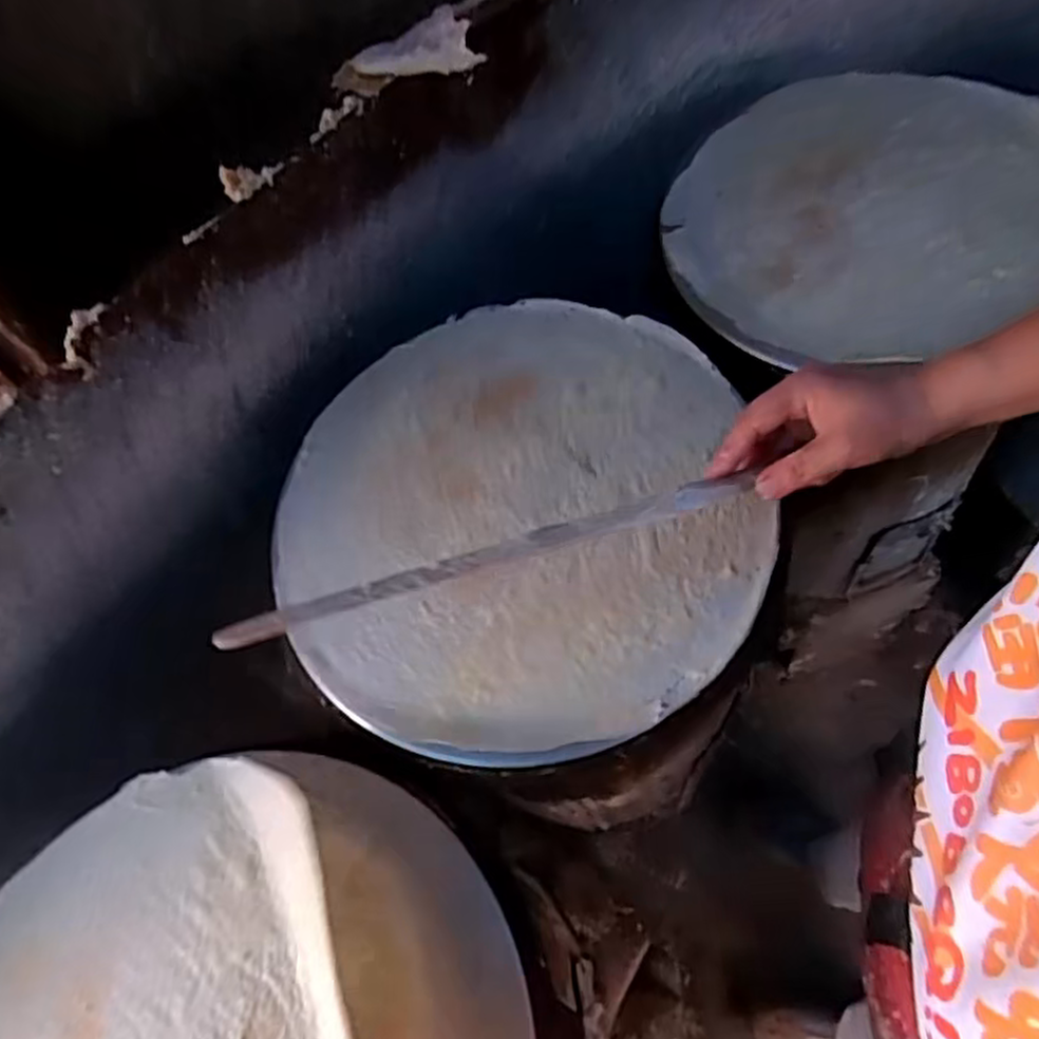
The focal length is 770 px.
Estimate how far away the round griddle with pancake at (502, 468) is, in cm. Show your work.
Edge pixels: (273, 531), (779, 531)
Physical size: about 37.8 cm
Apparent size = 779 - 273 = 506 px
Depth = focal length * physical size / apparent size = 770 * 37.8 / 506 = 57.5 cm
